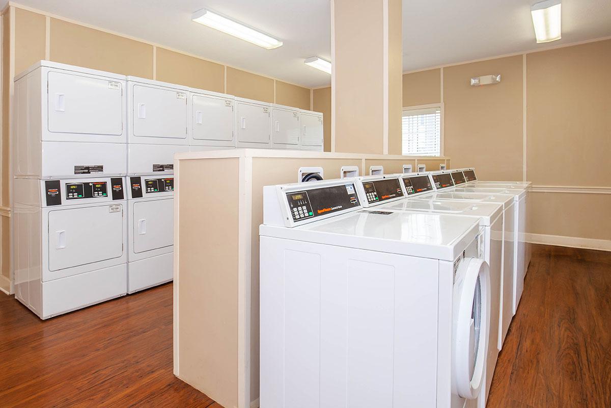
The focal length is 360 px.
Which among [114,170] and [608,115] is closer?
[114,170]

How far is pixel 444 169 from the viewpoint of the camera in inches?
194

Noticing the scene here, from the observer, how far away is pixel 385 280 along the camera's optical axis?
3.92ft

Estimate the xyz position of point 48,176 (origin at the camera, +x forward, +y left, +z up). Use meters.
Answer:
(2.85, 2.01, 0.21)

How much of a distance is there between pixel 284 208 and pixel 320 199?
25 cm

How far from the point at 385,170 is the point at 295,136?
9.53 ft

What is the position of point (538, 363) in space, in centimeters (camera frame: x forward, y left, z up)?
(220, -141, -96)

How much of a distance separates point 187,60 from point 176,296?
4.30 metres

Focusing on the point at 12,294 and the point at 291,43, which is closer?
the point at 12,294

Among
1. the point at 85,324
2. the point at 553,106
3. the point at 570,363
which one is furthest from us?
the point at 553,106

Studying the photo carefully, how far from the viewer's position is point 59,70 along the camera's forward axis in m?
2.88

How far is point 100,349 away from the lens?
2379 mm

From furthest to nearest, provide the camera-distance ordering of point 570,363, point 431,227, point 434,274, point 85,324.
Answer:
point 85,324 > point 570,363 > point 431,227 > point 434,274

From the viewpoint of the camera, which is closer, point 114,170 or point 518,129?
point 114,170

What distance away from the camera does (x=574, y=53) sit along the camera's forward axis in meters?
5.09

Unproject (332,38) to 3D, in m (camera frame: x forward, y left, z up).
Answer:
(3.56, -0.26, 1.62)

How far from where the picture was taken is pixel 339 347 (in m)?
1.30

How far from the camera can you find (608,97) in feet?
16.1

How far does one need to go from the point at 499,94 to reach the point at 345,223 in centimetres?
530

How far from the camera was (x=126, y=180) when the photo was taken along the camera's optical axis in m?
3.35

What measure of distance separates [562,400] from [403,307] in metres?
1.39

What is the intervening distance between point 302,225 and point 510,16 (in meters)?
4.19

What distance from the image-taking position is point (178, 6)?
3.86m
